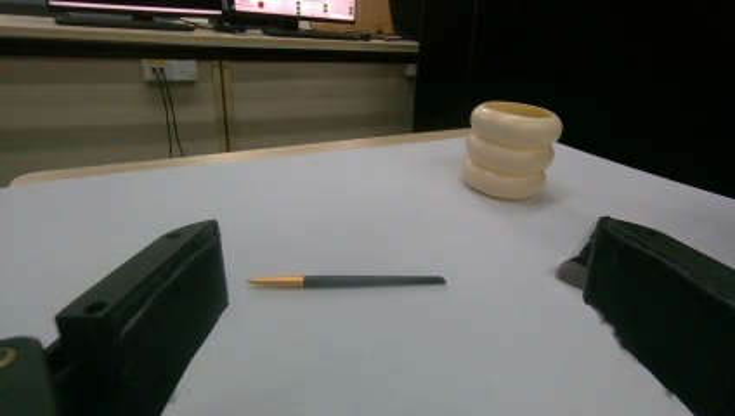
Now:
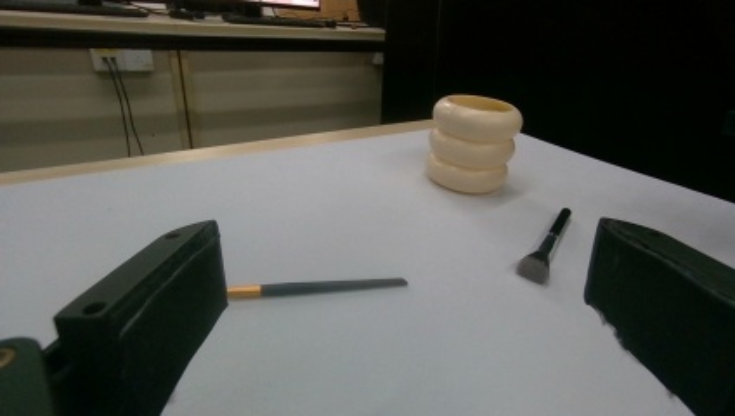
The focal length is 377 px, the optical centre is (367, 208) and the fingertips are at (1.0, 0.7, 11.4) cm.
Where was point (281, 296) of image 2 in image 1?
[322, 288]
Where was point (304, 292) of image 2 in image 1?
[343, 285]
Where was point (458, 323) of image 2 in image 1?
[496, 322]
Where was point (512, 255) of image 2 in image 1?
[551, 259]
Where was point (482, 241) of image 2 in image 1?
[520, 245]
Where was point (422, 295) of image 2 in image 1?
[459, 294]
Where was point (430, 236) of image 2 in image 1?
[467, 238]
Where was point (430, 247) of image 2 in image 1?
[467, 248]
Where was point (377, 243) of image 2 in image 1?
[413, 243]
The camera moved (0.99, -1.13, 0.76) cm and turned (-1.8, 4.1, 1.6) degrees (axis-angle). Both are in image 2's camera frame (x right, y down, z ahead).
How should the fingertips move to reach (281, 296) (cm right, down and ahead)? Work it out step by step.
Match in image 1: (322, 288)
Lens distortion: small
Corrected for the turn = (322, 288) rotated by (1.8, -4.1, -1.6) degrees = (297, 278)
Shift in y = 278 - 296 = -18 px
Pixels from centre = 278 - 208 = 70 px
Depth = (focal length · move down - pixels from centre · move ahead) / shift = (377 · (-1.13) - 70 · 0.76) / (-18) = (-426.01 - 53.2) / (-18) = -479.21 / (-18) = 26.6 cm
Right of the camera = (x - centre x) · depth / focal length = (281 - 367) · 26.6 / 377 = -6.1 cm
Down from the camera = (y - centre y) · depth / focal length = (296 - 208) · 26.6 / 377 = 6.2 cm
From the fingertips = (right, down, depth) - fingertips = (-6.1, 6.2, 26.6) - (1.0, 0.7, 11.4) = (-7.1, 5.5, 15.2) cm
If I closed now, would that point be between the fingertips? no
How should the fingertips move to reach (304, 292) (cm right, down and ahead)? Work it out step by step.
Match in image 1: (343, 285)
Lens distortion: small
Corrected for the turn = (343, 285) rotated by (1.8, -4.1, -1.6) degrees = (318, 274)
Shift in y = 274 - 292 = -18 px
Pixels from centre = 274 - 208 = 66 px
Depth = (focal length · move down - pixels from centre · move ahead) / shift = (377 · (-1.13) - 66 · 0.76) / (-18) = (-426.01 - 50.16) / (-18) = -476.17 / (-18) = 26.5 cm
Right of the camera = (x - centre x) · depth / focal length = (304 - 367) · 26.5 / 377 = -4.4 cm
Down from the camera = (y - centre y) · depth / focal length = (292 - 208) · 26.5 / 377 = 5.9 cm
From the fingertips = (right, down, depth) - fingertips = (-4.4, 5.9, 26.5) - (1.0, 0.7, 11.4) = (-5.4, 5.2, 15.1) cm
If I closed now, would that point be between the fingertips? no
